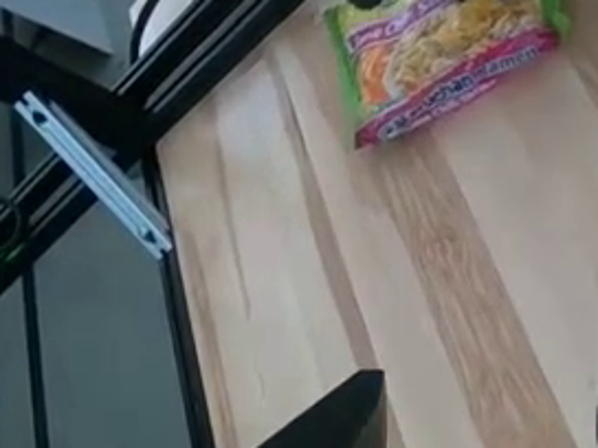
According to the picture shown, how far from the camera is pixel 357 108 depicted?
0.47 meters

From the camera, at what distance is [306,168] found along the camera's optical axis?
50.6 cm

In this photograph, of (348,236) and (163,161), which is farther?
(163,161)

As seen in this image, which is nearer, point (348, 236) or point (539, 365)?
point (539, 365)

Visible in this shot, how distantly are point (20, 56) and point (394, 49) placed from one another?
28.2cm

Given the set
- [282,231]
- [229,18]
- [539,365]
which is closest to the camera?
[539,365]

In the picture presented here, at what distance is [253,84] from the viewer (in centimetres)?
57.9

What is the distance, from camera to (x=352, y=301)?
1.433 feet

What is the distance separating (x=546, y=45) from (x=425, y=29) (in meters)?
0.08

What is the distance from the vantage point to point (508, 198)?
38.0cm

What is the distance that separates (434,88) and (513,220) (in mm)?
91

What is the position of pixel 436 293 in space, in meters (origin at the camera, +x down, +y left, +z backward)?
(0.039, -0.078, -0.395)

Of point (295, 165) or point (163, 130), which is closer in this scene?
point (295, 165)

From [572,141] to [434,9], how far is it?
12.0 cm

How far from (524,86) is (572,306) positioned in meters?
0.13

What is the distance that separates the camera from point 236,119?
0.58 meters

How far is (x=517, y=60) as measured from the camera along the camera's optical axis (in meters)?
0.39

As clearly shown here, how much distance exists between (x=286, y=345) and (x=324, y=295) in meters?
0.04

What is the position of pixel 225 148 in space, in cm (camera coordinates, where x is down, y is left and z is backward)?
(-5.8, 5.4, -58.0)

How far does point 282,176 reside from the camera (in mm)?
521

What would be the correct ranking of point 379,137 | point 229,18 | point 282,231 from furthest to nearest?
point 229,18, point 282,231, point 379,137

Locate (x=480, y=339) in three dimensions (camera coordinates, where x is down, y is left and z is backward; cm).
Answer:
(6.1, -9.7, -36.5)

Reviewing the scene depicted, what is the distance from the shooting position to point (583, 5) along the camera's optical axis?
384mm
